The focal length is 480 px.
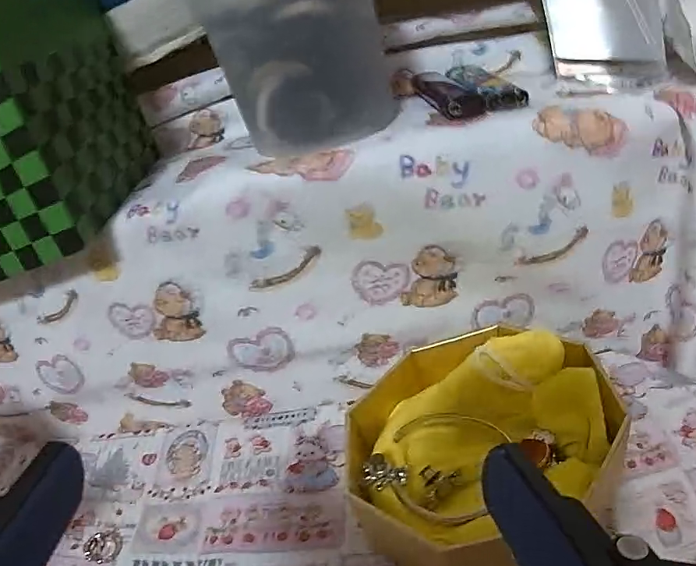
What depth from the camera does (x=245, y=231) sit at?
216mm

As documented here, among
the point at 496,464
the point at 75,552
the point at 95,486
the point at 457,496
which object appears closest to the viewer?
the point at 496,464

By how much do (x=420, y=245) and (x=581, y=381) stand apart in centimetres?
9.6

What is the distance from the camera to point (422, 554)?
0.496ft

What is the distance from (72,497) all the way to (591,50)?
0.306 metres

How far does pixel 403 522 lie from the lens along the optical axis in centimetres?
17.0

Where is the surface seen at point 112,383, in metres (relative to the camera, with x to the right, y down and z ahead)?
(-0.141, 0.060, 0.257)

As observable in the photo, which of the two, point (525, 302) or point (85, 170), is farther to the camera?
point (525, 302)

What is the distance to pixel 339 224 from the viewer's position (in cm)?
21.5

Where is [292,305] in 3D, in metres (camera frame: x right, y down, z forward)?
(-0.028, 0.011, 0.238)

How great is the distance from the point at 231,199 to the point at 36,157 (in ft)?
0.297

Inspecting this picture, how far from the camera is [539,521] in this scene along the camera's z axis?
0.260 ft

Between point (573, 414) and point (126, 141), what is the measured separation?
0.275m

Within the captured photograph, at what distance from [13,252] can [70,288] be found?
0.041 metres

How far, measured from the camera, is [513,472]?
0.093m

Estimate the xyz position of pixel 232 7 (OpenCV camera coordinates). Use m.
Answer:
(-0.046, -0.122, 0.180)

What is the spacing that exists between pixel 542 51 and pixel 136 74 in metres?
0.267

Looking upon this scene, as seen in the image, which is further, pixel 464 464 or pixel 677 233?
pixel 677 233

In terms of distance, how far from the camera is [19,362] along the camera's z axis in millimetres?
248

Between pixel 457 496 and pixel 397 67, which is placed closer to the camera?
pixel 457 496

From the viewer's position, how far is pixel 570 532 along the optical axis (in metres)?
0.072

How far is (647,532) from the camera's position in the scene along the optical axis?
15.7cm

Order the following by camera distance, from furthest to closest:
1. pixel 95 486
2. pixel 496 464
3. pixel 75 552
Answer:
pixel 95 486 → pixel 75 552 → pixel 496 464
